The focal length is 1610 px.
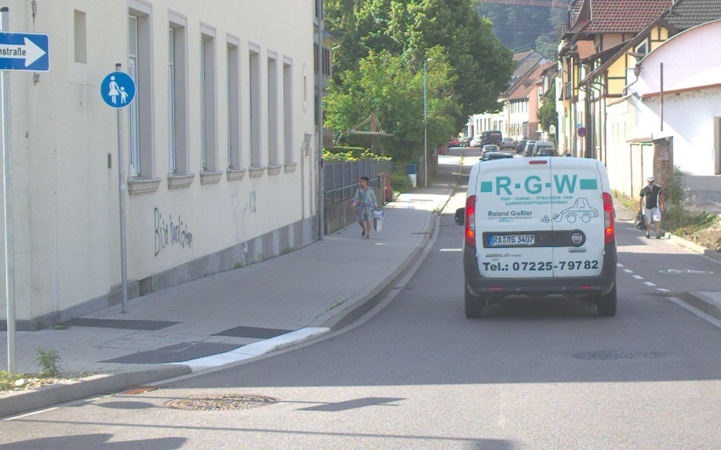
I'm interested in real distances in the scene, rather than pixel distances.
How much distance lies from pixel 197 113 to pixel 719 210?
24.3 m

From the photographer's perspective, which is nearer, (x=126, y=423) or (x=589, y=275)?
(x=126, y=423)

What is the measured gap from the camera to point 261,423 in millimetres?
10323

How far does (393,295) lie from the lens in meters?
22.4

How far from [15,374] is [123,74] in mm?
5969

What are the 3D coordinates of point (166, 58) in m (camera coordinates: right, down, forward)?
(-2.59, -2.21, 21.40)

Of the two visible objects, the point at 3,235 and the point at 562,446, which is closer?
the point at 562,446

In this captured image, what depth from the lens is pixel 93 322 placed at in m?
16.8

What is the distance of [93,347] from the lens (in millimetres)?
14686

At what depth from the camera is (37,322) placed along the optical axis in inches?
630

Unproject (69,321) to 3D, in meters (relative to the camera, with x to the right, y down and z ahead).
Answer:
(-3.04, 1.01, 16.81)

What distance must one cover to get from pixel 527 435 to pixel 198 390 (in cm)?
336

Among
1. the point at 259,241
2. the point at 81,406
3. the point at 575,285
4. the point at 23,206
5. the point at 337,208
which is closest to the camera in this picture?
the point at 81,406

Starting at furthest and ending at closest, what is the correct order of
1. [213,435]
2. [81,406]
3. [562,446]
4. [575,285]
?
[575,285] > [81,406] > [213,435] > [562,446]

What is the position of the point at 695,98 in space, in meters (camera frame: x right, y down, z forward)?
(12.16, -4.56, 58.42)

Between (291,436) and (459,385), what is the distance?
262cm

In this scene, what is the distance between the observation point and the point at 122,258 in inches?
751

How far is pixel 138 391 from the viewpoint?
12.2m

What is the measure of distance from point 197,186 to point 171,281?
238cm

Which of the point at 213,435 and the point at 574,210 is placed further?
the point at 574,210

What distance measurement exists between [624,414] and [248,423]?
239cm

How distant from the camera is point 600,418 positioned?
33.2ft

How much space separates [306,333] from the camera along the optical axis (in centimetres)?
1643
